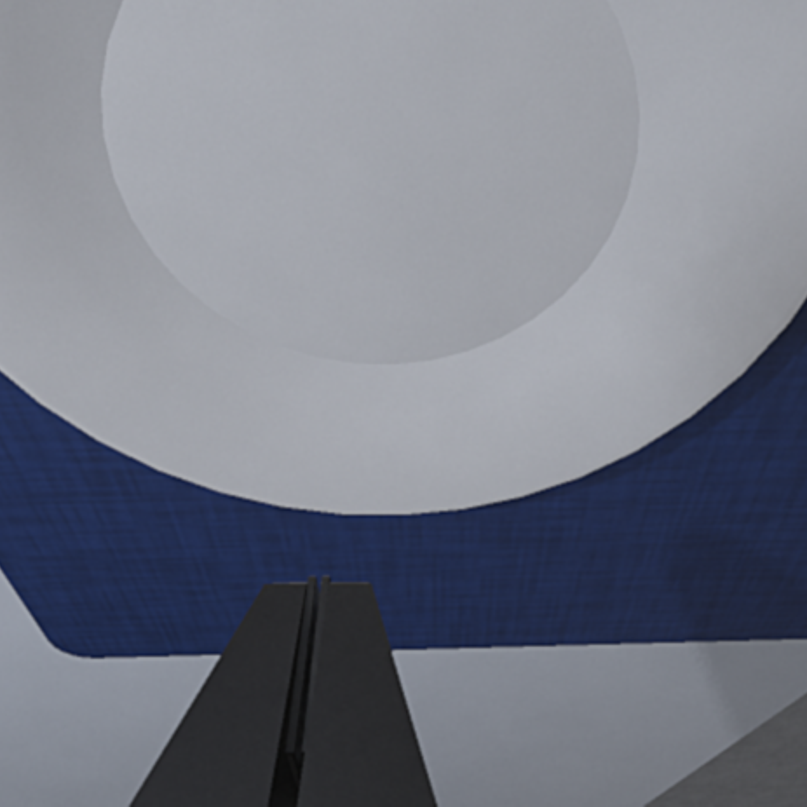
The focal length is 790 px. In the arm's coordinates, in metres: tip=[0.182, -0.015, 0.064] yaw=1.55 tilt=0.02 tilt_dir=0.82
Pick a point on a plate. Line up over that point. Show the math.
Plate: pixel (363, 201)
Where the gripper would land: (362, 180)
Error right in the image ≈ 0.000 m
Error up in the image ≈ -0.006 m
Image right, in the arm's axes = (cos(yaw), sin(yaw)) = (cos(1.55), sin(1.55)) = (0.021, 1.000)
Image up, in the arm's axes = (-sin(yaw), cos(yaw)) = (-1.000, 0.021)
Move = error right × image right + error up × image up = 0.000 × (0.021, 1.000) + (-0.006) × (-1.000, 0.021) = (0.006, 0.000) m
Target = tip + move = (0.182, -0.015) + (0.006, 0.000) = (0.188, -0.015) m
Distance to move = √(0.006² + 0.000²) = 0.006 m
Lined up to begin with (within 0.02 m)? 0.006 < 0.02, so yes
